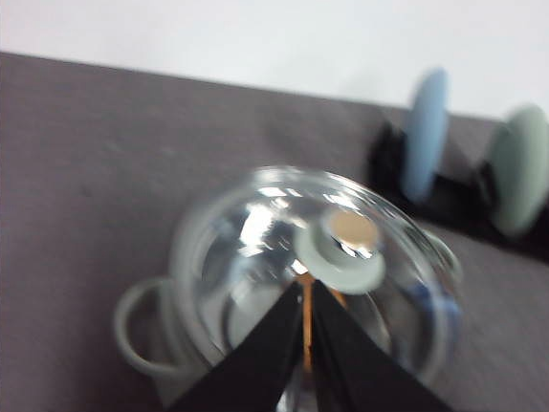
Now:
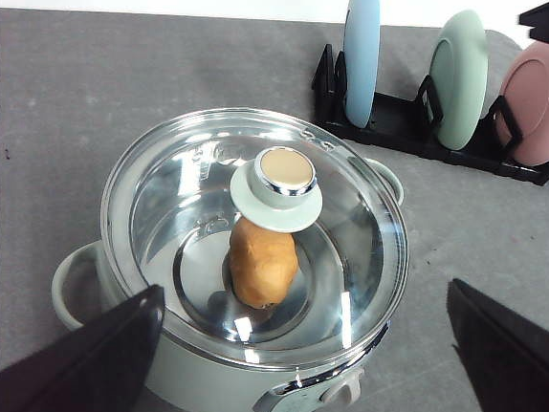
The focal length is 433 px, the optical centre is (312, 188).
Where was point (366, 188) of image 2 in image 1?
[422, 261]
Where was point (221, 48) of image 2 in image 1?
[288, 117]
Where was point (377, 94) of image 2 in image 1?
[435, 174]
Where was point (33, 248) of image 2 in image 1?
[98, 280]
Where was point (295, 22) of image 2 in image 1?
[357, 101]
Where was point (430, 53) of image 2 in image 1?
[488, 142]
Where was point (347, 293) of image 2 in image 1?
hidden
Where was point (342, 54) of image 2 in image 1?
[406, 135]
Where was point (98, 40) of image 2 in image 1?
[181, 100]
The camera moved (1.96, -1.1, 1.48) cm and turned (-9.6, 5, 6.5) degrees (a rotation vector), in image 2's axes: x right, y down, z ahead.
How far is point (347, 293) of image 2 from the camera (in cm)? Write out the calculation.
Match in image 1: hidden, so can't triangulate
Estimated depth ≈ 42.6 cm
